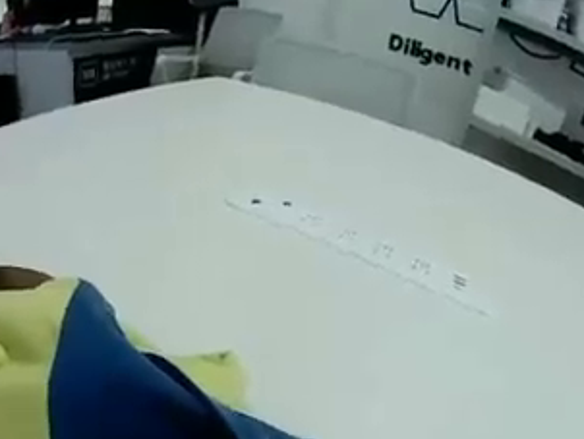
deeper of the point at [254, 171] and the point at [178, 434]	the point at [254, 171]
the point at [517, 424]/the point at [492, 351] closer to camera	the point at [517, 424]
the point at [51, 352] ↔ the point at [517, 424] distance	292 mm
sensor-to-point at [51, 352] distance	118 mm
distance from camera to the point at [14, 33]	2063 mm
